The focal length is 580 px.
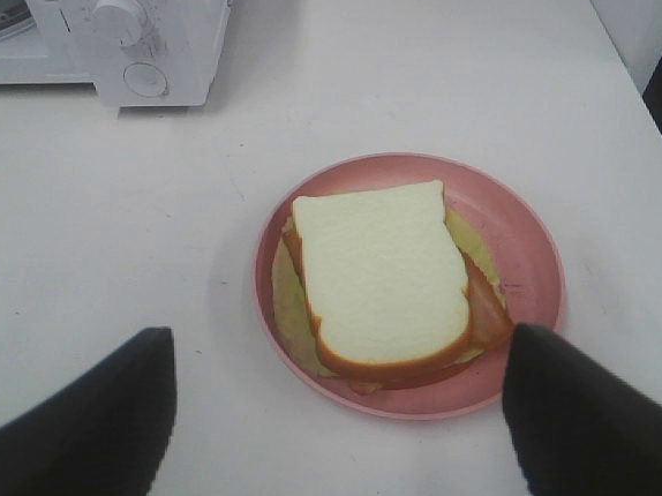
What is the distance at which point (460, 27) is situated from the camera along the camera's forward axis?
0.595 metres

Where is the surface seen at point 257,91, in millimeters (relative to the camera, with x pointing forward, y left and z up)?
(541, 70, 149)

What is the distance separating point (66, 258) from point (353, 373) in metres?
0.238

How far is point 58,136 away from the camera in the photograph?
512 millimetres

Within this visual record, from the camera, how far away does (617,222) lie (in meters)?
0.435

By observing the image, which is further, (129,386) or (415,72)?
(415,72)

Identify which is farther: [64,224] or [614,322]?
[64,224]

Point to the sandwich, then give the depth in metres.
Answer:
(381,280), 0.349 metres

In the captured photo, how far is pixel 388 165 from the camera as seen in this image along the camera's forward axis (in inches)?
17.38

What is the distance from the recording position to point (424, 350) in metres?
0.325

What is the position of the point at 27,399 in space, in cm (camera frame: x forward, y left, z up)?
(36.9, 18.8, -9.3)

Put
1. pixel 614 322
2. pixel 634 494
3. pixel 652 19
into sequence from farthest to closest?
pixel 652 19 > pixel 614 322 > pixel 634 494

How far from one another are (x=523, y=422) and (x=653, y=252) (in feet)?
1.192

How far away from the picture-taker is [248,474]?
0.334 metres

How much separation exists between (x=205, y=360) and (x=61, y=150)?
0.828 ft

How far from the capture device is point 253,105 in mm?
530

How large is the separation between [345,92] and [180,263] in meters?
0.230

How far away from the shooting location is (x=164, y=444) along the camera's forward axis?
116 mm
